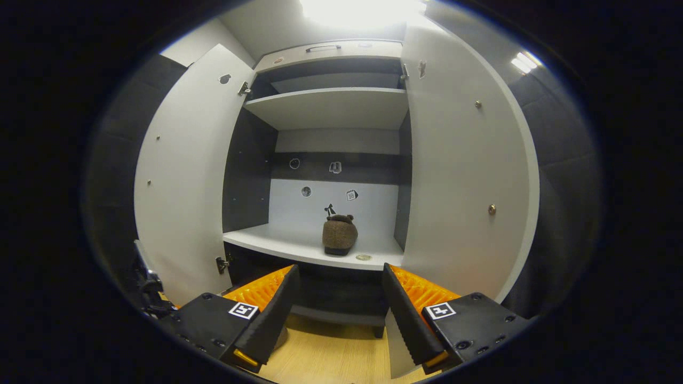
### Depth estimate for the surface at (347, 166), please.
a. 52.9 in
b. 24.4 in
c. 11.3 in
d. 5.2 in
b

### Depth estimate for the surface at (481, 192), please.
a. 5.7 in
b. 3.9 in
b

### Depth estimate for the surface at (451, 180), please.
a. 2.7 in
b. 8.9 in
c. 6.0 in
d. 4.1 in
c

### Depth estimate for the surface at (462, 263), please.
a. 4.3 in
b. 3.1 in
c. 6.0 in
a

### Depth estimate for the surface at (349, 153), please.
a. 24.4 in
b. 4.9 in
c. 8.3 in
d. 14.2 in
a

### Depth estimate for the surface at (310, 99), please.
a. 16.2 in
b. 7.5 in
a

